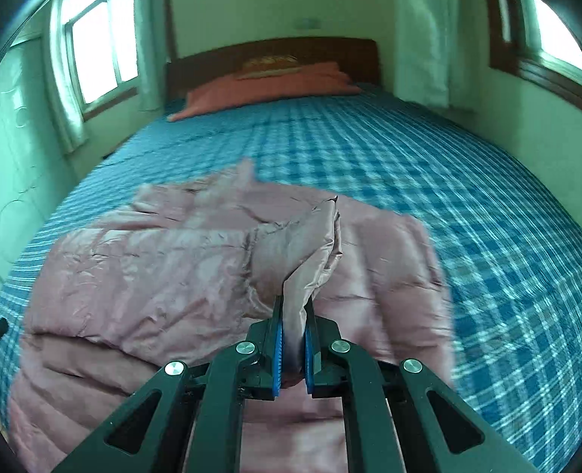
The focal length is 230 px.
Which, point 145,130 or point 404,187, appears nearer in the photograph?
point 404,187

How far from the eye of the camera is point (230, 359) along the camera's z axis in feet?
0.214

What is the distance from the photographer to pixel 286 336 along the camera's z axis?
0.292ft

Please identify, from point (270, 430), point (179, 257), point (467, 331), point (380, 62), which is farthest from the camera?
point (380, 62)

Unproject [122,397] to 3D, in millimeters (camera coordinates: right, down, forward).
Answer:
(-132, 122, 110)

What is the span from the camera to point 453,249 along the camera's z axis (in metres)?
0.212

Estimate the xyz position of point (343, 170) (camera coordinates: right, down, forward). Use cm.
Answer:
(8.3, -10.4, 35.1)

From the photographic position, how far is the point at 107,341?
139 mm

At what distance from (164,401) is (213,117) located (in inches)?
39.41

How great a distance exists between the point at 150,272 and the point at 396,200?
0.304 m

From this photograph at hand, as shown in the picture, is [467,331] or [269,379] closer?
[269,379]

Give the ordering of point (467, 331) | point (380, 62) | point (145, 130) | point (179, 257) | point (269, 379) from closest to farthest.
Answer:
point (269, 379), point (467, 331), point (179, 257), point (145, 130), point (380, 62)

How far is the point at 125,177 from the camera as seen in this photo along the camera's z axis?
0.489 metres

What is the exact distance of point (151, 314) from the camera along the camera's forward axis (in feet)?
0.526

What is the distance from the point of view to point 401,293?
16.5 cm

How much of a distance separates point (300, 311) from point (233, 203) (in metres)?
0.206

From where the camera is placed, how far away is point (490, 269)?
18.3cm

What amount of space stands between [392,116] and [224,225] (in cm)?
67.3

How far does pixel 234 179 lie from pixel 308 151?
18.1 cm

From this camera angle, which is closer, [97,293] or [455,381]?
[455,381]

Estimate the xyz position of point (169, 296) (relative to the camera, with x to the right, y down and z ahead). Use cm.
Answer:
(-10.5, 5.1, 17.5)

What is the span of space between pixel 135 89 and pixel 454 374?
83.29 inches

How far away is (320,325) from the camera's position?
0.086 meters
